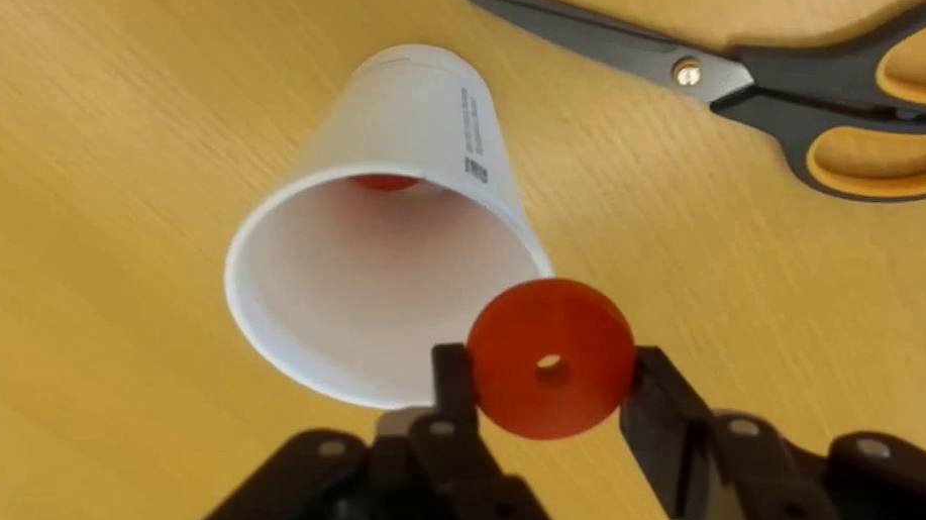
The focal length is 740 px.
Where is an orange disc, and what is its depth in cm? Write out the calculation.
Position in the image: (549, 324)
Opposite edges: (537, 279), (569, 437)
Span in pixels = sqrt((569 - 537)**2 + (437 - 279)**2) = 161 px
Physical span ~ 3.4 cm
Distance from the camera = focal length * physical span / span in pixels = 740 * 3.4 / 161 = 15.6 cm
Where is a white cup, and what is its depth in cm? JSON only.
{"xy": [413, 122], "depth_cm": 19.8}
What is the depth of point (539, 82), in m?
0.271
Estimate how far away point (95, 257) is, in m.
0.340
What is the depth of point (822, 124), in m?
0.262
